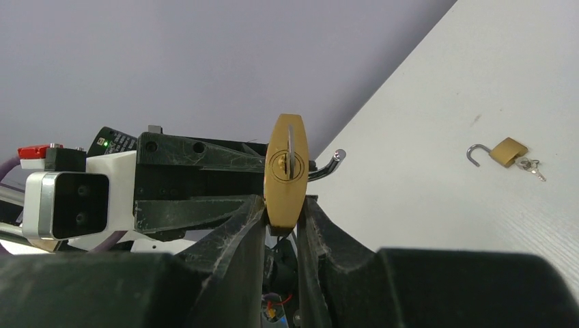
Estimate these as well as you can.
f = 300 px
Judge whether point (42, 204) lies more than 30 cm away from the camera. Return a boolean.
false
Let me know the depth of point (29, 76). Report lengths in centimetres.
Depth: 55.7 cm.
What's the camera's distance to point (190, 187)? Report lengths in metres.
Roughly 0.216 m from the viewpoint.
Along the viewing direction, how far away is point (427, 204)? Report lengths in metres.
Estimated at 0.492 m.
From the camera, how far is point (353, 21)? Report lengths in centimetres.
It's roughly 66.6 cm from the lens.
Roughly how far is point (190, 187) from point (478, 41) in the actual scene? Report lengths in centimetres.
About 61.1 cm.
